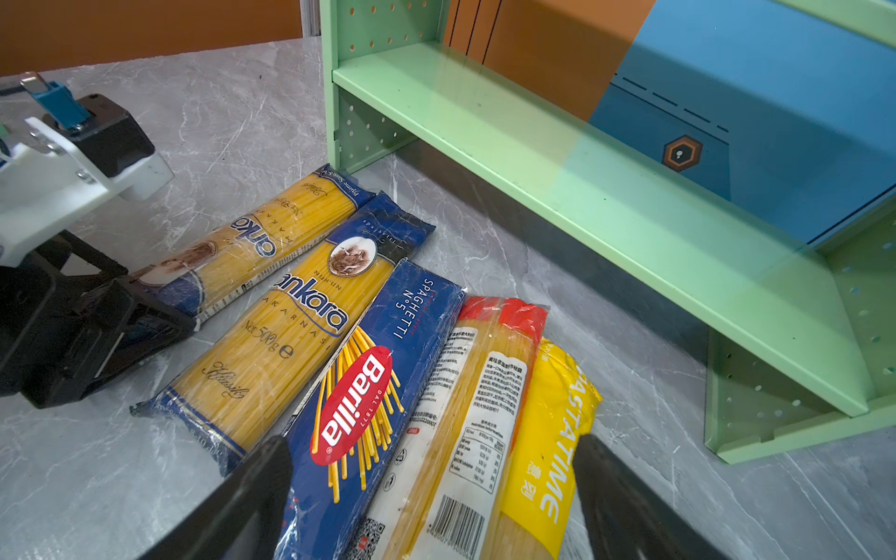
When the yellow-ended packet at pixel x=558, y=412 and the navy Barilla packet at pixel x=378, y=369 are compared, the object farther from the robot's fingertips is the yellow-ended packet.
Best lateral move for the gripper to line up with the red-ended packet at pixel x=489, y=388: right.
